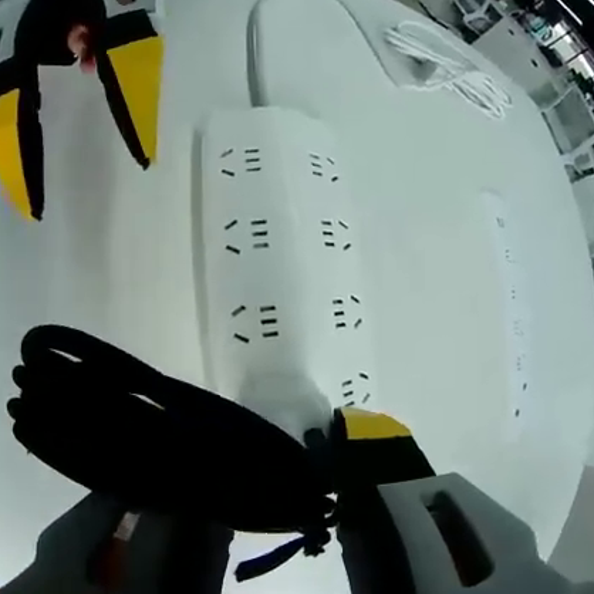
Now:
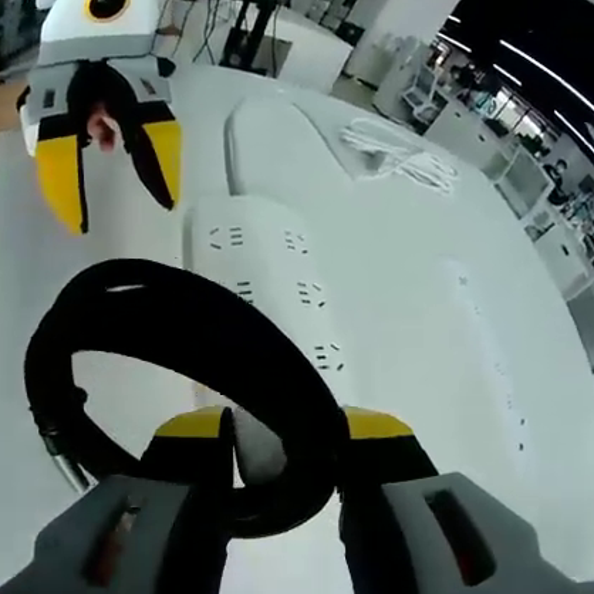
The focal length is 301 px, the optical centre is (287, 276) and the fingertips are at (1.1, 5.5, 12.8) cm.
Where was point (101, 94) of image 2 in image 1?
[65, 15]
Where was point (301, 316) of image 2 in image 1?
[323, 263]
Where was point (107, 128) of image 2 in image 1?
[87, 45]
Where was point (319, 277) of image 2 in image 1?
[346, 214]
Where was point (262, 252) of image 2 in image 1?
[282, 180]
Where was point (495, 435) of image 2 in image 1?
[497, 399]
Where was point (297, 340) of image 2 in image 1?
[314, 294]
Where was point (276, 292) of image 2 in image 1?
[296, 233]
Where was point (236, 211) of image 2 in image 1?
[256, 127]
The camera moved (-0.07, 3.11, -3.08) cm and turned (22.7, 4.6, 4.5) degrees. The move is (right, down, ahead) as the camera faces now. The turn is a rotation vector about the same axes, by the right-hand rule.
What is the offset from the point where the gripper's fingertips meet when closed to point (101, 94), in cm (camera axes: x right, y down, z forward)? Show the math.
Match in image 1: (65, 15)
Lens distortion: too large to triangulate
Estimated depth ≈ 13.6 cm
Right of the camera ≈ -11.6 cm
Down from the camera ≈ -11.4 cm
Offset = (right, down, depth) - fingertips = (-11.6, -11.4, 13.6) - (1.1, 5.5, 12.8) = (-12.7, -16.9, 0.8) cm
Between the fingers? no
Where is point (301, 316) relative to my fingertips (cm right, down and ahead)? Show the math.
Match in image 1: (323, 263)
Lens distortion: small
With the camera's turn undone = (323, 263) rotated by (-22.7, -4.6, -4.5) degrees = (304, 384)
Disparity in y = 384 - 316 = 68 px
Pixels from centre = 384 - 276 = 108 px
Depth = (focal length × move down - pixels from centre × move ahead) / disparity = (301 × 3.11 - 108 × (-3.08)) / 68 = (936.11 - (-332.64)) / 68 = 1268.75 / 68 = 18.7 cm
Right of the camera = (x - centre x) × depth / focal length = (301 - 287) × 18.7 / 301 = 0.9 cm
Down from the camera = (y - centre y) × depth / focal length = (316 - 276) × 18.7 / 301 = 2.5 cm
Offset = (right, down, depth) - fingertips = (0.9, 2.5, 18.7) - (1.1, 5.5, 12.8) = (-0.2, -3.0, 5.9) cm
Between the fingers? no
